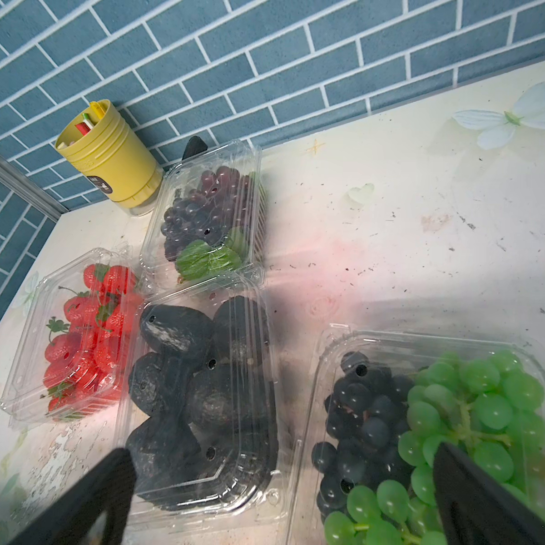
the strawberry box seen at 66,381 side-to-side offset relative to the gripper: left by 0.245 metres
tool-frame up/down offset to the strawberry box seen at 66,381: down by 0.167 metres
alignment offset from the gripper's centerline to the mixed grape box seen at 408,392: right by 0.090 metres, then down by 0.068 metres
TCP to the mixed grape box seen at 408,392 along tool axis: 0.094 metres
